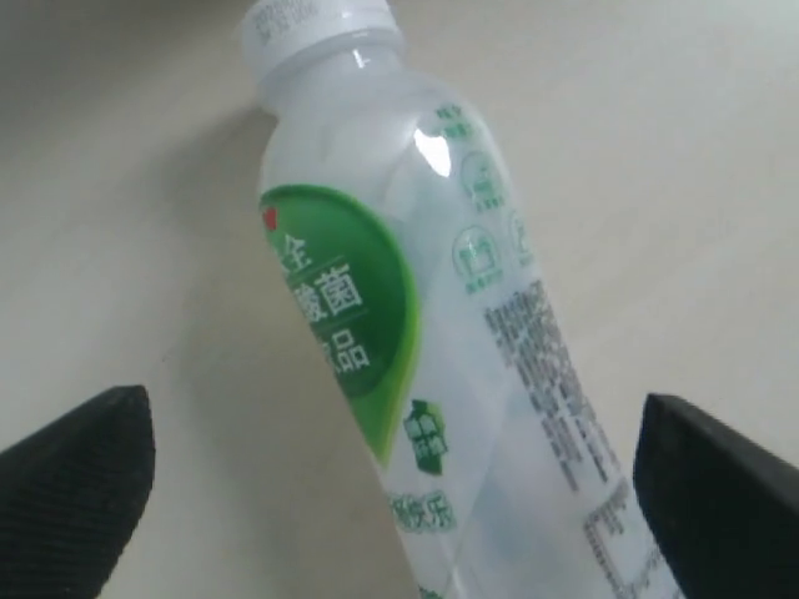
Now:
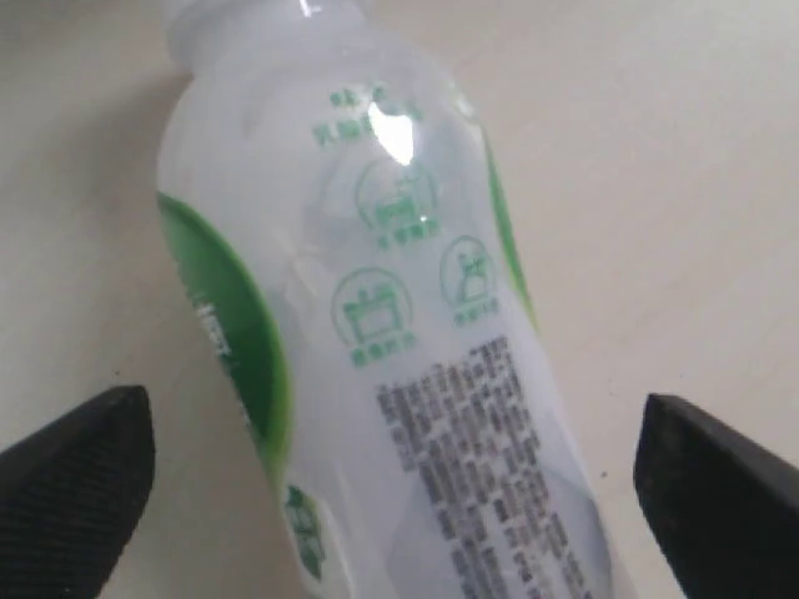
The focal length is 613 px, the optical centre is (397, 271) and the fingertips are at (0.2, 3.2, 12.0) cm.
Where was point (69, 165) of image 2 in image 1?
[147, 185]
